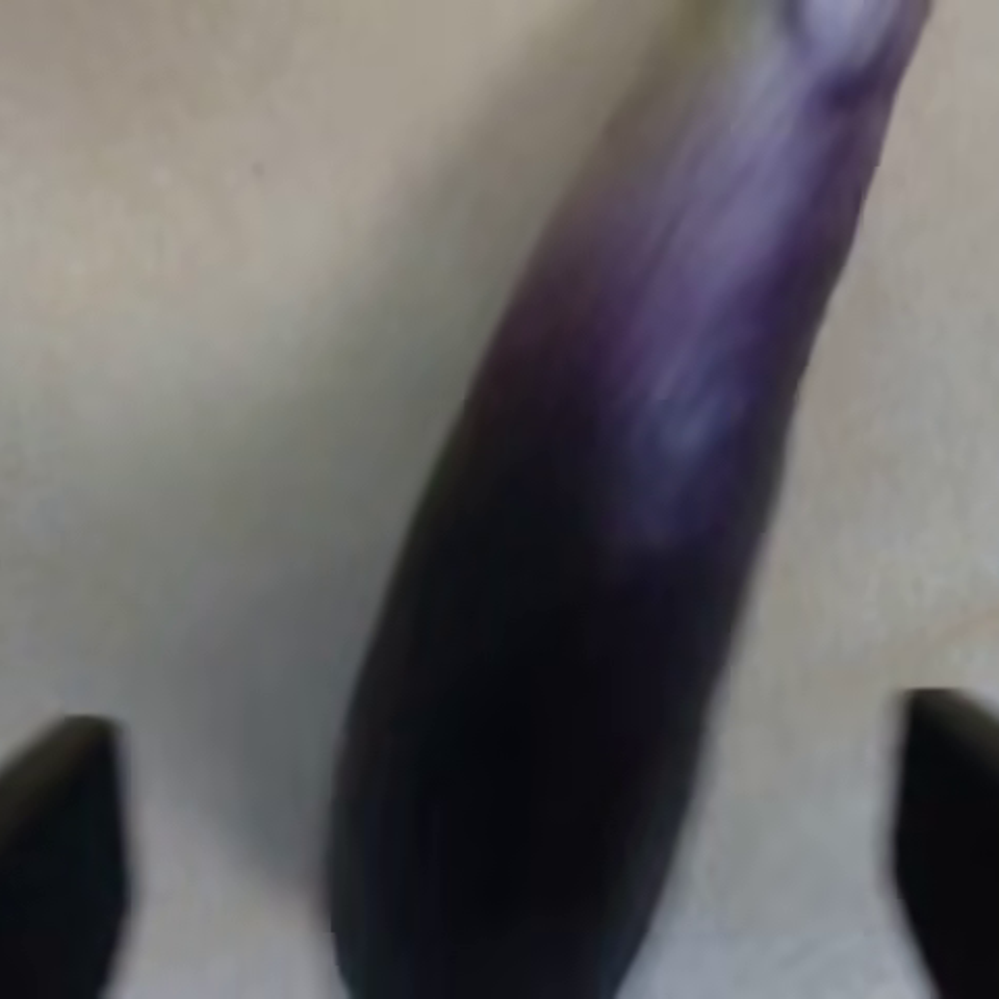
**Question:** How far do I shift left or right to line up with the eggplant, in mm? Reply in plain English.
**Answer:** Approximately 4mm to the left.

**Question:** If the end effector travels 46mm straight along where it's pointed, does it stop short of the eggplant?
**Answer:** no

**Question:** In the gripper frame, where vertically is the eggplant compared with the gripper's line of pointing, in mm? Reply in plain English.
**Answer:** Offset is 20mm down.

